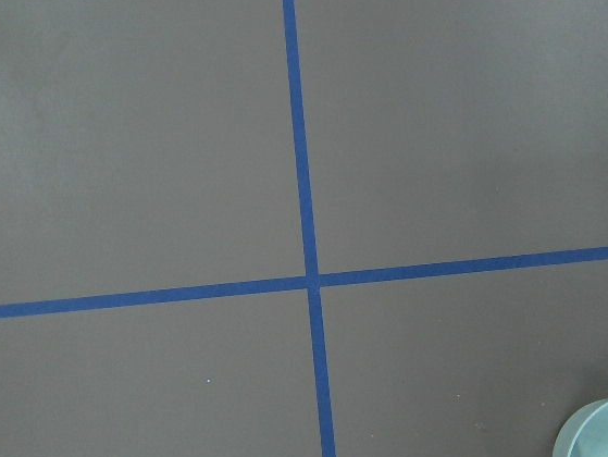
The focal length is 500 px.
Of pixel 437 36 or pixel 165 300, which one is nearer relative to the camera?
pixel 165 300

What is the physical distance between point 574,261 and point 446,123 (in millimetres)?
150

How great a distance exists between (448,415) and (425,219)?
15.0 cm

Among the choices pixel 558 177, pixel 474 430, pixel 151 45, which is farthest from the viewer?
pixel 151 45

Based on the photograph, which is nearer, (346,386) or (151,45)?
(346,386)

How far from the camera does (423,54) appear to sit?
424mm

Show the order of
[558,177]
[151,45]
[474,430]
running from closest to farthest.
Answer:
[474,430]
[558,177]
[151,45]

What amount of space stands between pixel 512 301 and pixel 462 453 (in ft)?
0.394

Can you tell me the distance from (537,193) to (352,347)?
0.194 metres

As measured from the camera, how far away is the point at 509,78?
16.49 inches

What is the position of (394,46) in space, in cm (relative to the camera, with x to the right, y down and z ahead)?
(7.6, -15.4, 42.6)

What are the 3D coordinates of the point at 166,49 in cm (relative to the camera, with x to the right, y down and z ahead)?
(-11.5, -15.1, 43.0)

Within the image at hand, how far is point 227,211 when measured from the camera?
0.406 metres

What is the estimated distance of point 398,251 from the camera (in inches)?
15.64

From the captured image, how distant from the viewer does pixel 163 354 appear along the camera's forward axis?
15.30 inches

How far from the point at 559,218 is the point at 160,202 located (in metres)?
0.320

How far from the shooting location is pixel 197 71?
0.426m

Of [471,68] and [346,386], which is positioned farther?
[471,68]

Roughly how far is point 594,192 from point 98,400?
16.59 inches

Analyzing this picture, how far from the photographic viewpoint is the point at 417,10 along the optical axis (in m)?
0.431

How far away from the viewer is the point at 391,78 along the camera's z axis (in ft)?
1.382

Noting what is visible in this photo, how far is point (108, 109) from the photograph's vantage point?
0.422 meters

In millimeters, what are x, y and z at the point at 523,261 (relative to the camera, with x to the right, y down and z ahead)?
(174, 26, 394)
